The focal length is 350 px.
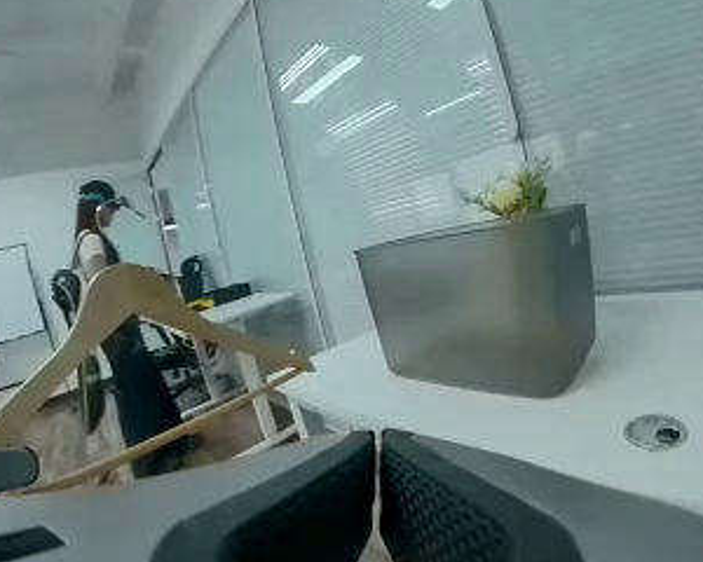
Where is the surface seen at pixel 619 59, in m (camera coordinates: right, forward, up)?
(0.590, 0.564, 0.485)

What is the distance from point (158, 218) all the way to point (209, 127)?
2.186 meters

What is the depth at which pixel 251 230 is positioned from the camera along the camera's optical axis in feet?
6.815

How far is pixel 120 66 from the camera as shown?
3.216 meters

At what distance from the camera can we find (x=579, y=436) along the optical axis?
0.334 metres

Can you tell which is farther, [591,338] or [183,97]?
[183,97]

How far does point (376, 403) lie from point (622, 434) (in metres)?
0.359

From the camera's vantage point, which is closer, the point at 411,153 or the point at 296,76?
the point at 411,153

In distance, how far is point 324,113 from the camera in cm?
133.7

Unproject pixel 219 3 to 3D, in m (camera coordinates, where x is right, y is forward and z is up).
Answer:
(-0.856, 1.754, 1.688)

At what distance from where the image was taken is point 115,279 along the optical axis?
11.03 inches

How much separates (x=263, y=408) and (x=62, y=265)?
3.067 meters

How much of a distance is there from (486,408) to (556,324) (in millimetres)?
153

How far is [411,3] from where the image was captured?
2.968 ft

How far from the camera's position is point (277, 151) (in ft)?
5.325

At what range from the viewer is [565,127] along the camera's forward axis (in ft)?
2.318

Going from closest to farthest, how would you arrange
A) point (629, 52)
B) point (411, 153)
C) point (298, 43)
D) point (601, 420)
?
point (601, 420) < point (629, 52) < point (411, 153) < point (298, 43)

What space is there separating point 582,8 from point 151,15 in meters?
3.669

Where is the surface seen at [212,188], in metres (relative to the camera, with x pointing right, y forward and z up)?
(-1.013, 2.422, 0.653)

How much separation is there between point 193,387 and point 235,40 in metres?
2.535

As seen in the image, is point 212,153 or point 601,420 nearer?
point 601,420

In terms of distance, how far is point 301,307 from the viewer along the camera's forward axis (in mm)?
1858

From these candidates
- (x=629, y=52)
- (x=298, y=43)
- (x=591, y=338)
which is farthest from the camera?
(x=298, y=43)
